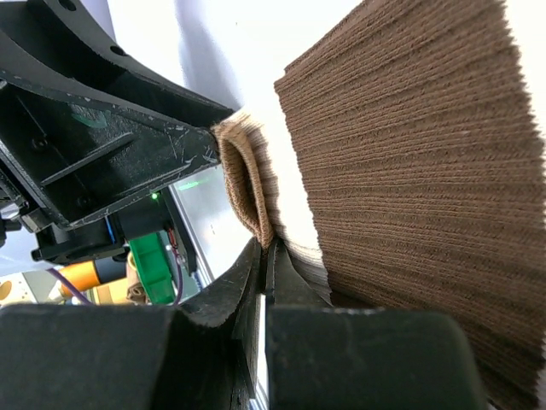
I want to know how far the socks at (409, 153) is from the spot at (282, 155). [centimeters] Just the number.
5.4
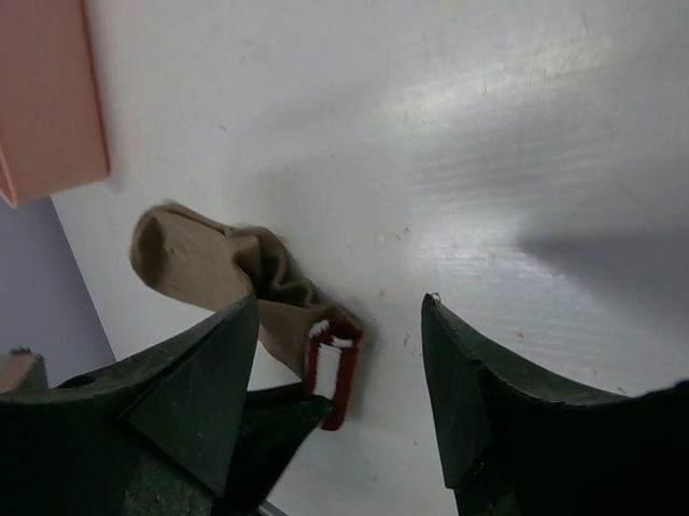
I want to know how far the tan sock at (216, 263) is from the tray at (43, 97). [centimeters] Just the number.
20.8
